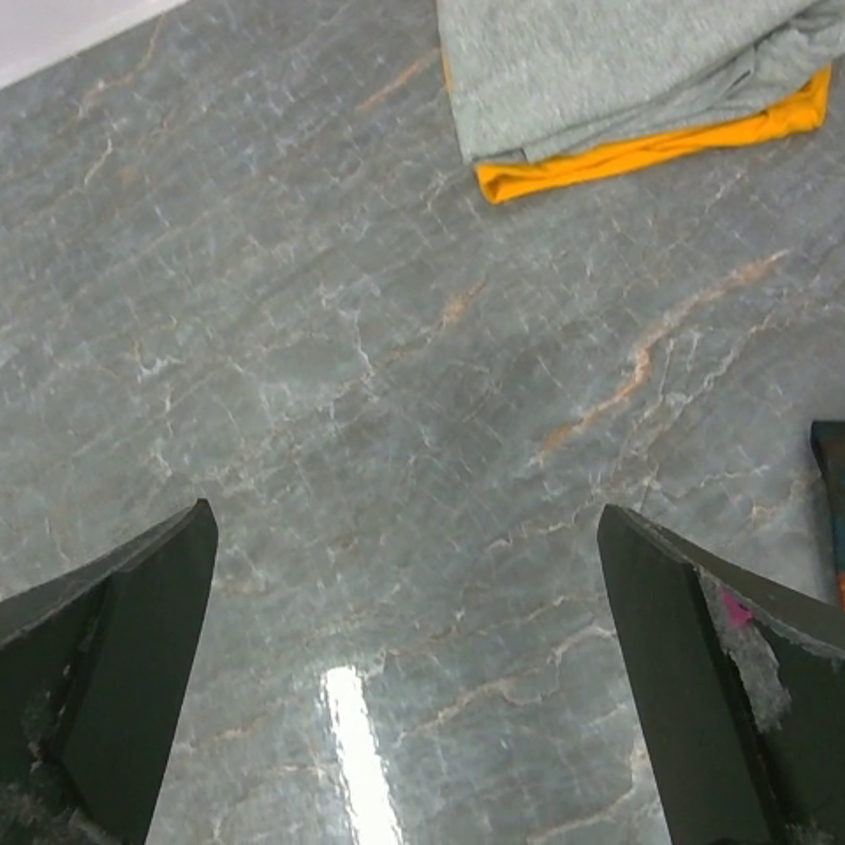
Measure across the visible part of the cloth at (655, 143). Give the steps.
Real size ≈ 19.5 cm
Edges: (482, 192), (827, 96)
Size in pixels = √((827 - 482)² + (192 - 96)²) = 358 px
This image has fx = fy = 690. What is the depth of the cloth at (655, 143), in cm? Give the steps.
Depth = focal length × real size / size in pixels = 690 × 19.5 / 358 = 37.6 cm
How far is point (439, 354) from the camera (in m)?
0.409
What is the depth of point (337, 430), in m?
0.414
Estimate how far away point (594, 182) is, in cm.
41.1
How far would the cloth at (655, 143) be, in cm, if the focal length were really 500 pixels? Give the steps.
Depth = focal length × real size / size in pixels = 500 × 19.5 / 358 = 27.2 cm
